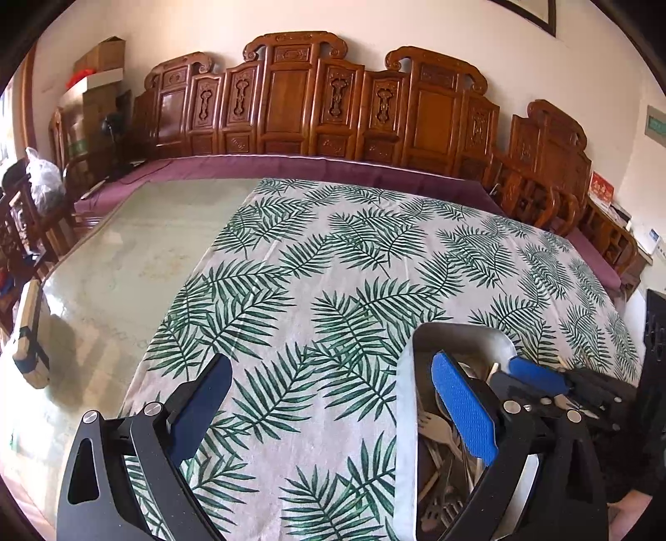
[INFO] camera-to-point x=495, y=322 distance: 30.4 centimeters
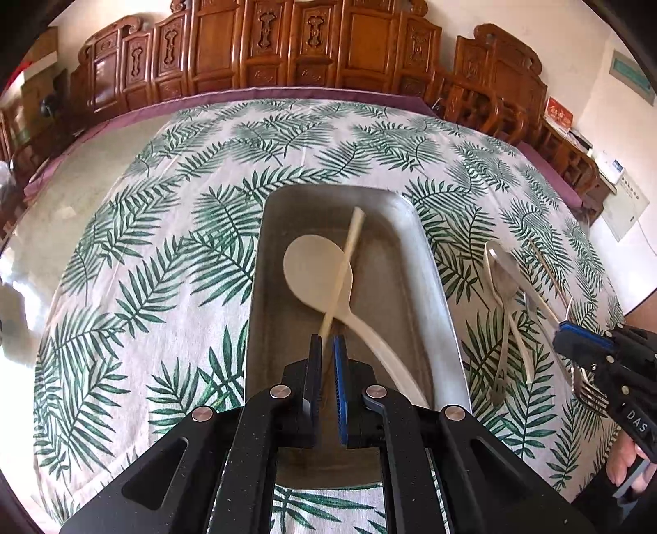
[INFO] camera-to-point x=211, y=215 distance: 24.2 centimeters
